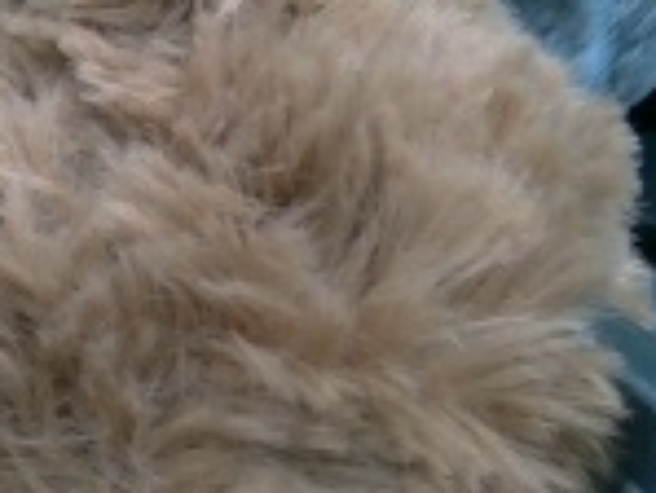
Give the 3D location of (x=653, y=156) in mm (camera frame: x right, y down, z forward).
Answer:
(149, -43, 498)

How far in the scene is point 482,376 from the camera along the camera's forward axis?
0.081 metres

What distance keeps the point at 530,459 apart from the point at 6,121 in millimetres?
53

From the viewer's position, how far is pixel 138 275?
0.077m

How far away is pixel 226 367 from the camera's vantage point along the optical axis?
0.253 feet

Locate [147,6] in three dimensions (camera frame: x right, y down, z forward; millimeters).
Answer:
(-17, -22, 87)

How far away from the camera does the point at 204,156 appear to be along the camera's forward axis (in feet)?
0.268

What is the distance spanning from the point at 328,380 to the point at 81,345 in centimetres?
2.0

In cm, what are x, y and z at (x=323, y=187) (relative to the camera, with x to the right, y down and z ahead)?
(-0.1, -0.5, 8.2)

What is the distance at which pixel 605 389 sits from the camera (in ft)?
0.281

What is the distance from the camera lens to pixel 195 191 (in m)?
0.080

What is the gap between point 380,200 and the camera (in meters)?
0.082

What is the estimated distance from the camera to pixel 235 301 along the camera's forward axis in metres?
0.077

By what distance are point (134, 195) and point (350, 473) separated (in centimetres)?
2.8

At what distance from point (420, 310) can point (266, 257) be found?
0.042ft

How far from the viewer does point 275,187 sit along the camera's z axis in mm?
82
